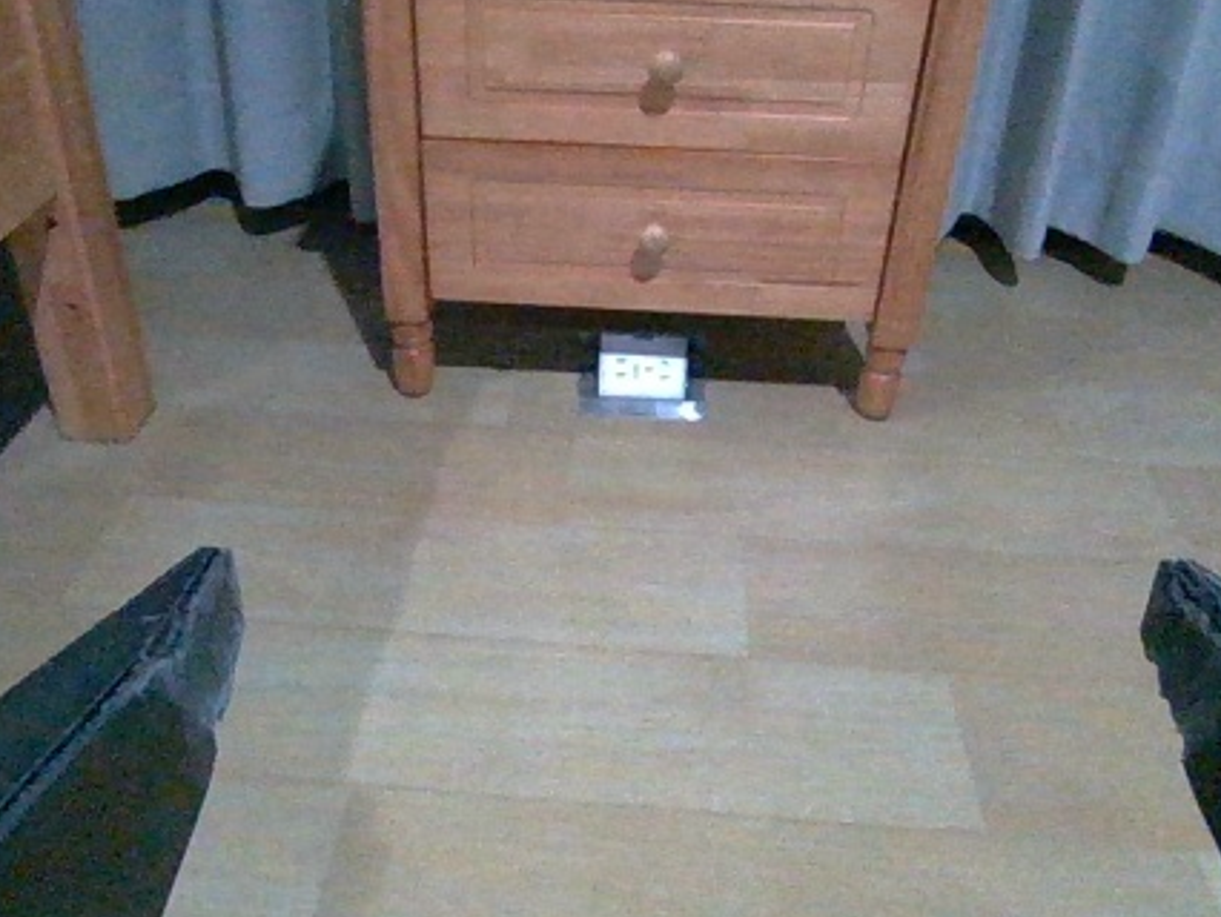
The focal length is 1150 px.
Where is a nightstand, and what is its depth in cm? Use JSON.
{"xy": [674, 15], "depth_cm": 84.3}
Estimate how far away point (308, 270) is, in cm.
123.6
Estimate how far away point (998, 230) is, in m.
1.288
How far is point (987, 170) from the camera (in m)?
1.255
